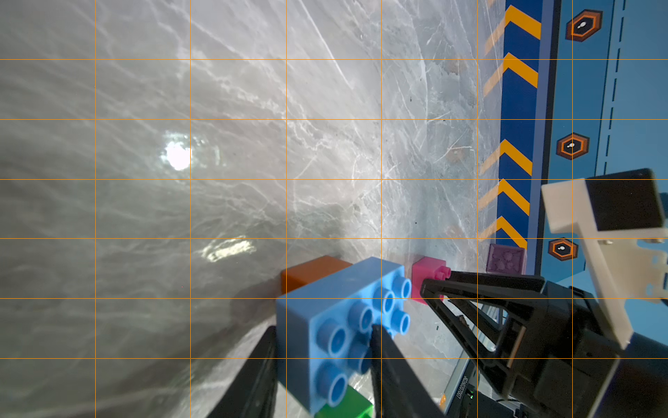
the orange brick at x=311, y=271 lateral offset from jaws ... Left by 0.3 inches.
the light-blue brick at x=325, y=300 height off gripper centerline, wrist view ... Up by 0.9 inches.
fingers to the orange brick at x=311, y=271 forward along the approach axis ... 1.0 inches.
